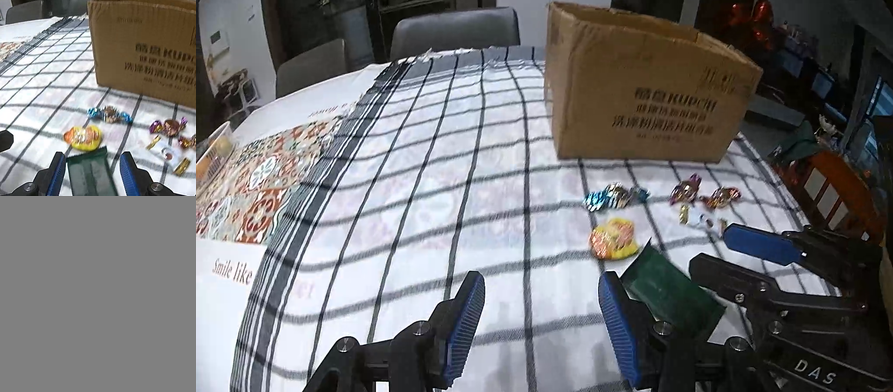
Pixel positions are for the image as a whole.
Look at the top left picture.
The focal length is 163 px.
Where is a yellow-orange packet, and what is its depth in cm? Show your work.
Pixel: (83, 137)
Edges: (63, 140), (102, 137)
Size in pixels = √((102 - 63)² + (140 - 137)²) = 39 px
Actual size ≈ 5.0 cm
Depth = focal length × actual size / size in pixels = 163 × 5.0 / 39 = 20.9 cm
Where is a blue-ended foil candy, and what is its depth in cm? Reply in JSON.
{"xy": [110, 113], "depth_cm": 22.6}
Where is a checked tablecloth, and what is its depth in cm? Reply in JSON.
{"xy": [27, 99], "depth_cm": 28.9}
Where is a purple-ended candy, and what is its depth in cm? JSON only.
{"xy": [169, 127], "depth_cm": 19.9}
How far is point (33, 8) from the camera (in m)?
0.78
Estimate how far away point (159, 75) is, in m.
0.22
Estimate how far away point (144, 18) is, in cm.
16.5
